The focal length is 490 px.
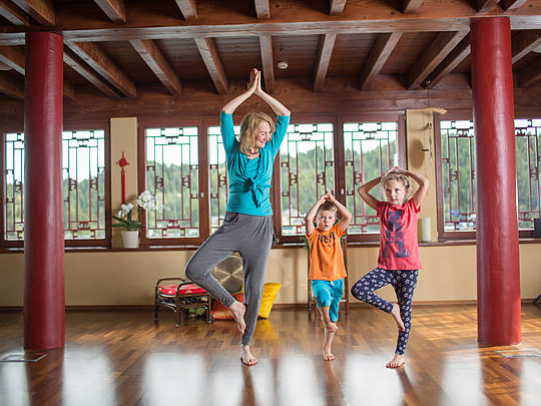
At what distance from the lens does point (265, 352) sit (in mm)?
3830

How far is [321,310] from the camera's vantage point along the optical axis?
3.47 meters

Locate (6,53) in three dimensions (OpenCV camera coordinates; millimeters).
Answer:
(-2581, -1459, 4757)

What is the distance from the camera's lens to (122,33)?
4217mm

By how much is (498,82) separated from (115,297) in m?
4.72

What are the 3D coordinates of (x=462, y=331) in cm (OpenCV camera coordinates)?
(174, 116, 449)

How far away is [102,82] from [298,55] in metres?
2.34

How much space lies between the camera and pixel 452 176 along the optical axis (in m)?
6.30

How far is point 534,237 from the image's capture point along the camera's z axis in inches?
241

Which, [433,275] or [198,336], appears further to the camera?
[433,275]

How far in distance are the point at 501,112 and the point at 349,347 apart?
2268 mm

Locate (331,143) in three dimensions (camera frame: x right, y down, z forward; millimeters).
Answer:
(774, -756, 6310)

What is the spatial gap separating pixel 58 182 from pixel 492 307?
3713 millimetres

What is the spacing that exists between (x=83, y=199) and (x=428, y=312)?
4.45 metres

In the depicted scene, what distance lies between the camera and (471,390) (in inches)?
112

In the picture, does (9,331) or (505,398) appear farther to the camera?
(9,331)

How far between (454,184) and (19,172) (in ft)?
18.6

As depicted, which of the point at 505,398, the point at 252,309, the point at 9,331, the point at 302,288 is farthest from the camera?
the point at 302,288

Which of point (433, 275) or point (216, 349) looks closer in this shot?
point (216, 349)

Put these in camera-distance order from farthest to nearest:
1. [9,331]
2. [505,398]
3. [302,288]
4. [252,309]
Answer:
[302,288] > [9,331] > [252,309] > [505,398]

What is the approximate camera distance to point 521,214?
630 cm

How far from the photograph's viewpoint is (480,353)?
12.1 ft

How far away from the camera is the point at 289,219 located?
6.20m
